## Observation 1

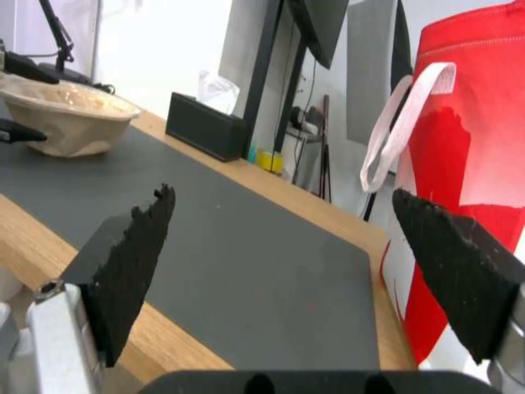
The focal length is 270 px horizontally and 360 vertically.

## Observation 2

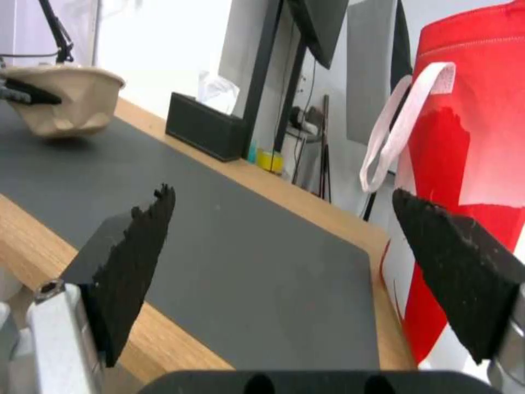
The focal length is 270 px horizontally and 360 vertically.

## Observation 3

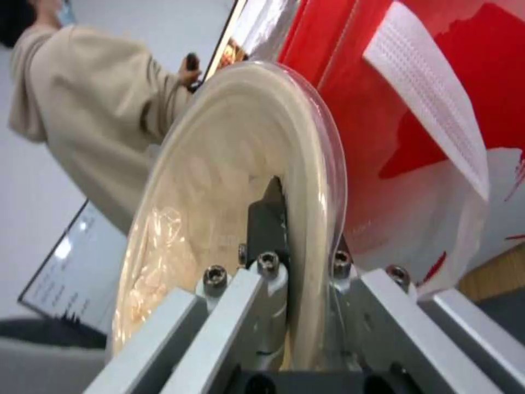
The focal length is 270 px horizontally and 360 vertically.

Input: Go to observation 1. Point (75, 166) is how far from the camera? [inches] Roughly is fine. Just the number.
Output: 15
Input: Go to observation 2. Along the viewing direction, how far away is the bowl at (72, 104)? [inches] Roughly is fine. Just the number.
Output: 17
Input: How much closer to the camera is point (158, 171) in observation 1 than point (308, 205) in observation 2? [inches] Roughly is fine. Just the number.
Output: 7
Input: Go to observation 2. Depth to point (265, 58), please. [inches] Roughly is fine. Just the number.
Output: 38
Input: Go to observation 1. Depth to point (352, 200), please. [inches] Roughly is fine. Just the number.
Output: 116
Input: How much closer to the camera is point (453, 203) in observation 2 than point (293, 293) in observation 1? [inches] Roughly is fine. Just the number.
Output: 4
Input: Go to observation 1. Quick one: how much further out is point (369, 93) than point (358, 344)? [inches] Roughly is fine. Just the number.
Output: 51
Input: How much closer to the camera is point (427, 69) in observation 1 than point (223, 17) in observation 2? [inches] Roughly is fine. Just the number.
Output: 23
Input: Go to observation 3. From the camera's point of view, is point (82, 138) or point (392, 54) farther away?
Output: point (82, 138)
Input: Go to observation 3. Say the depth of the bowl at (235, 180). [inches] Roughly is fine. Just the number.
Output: 7
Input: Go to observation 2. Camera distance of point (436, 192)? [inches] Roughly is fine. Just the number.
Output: 10
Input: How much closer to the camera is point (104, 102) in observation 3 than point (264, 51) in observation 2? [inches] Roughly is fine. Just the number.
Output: 10
